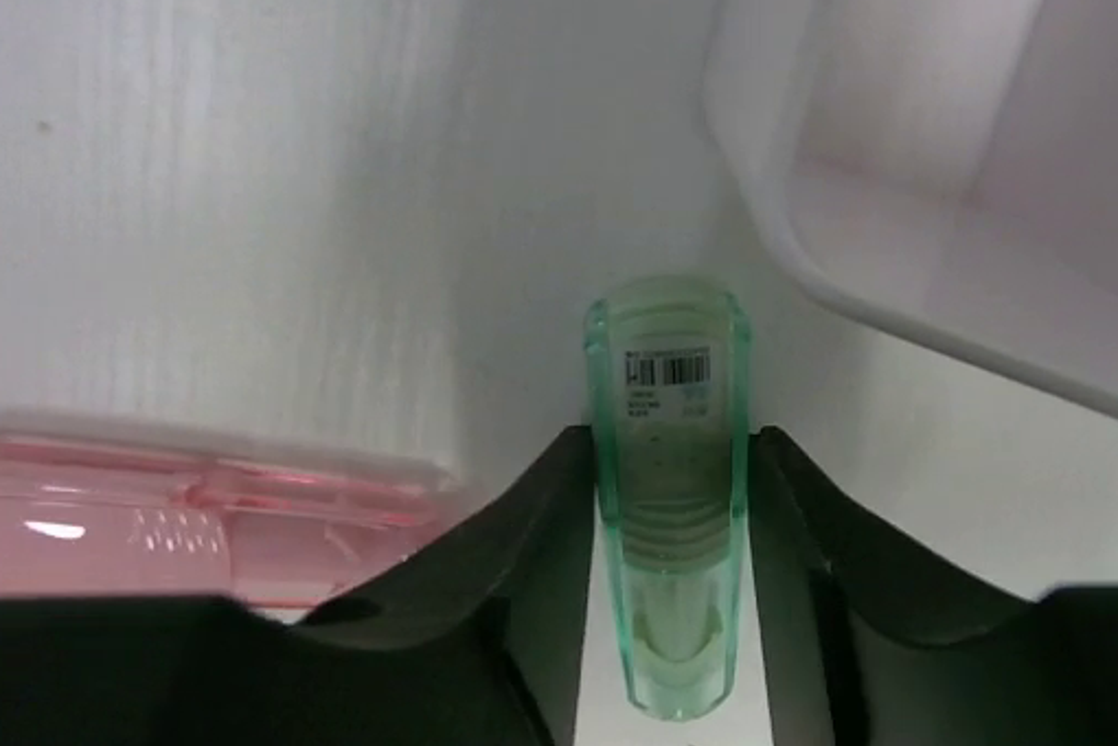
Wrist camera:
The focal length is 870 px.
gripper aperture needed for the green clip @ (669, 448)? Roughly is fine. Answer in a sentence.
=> The physical width of the green clip @ (669, 448) comes out to 24 mm.
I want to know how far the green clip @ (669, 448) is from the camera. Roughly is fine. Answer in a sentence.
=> From where the picture was taken, the green clip @ (669, 448) is about 134 mm away.
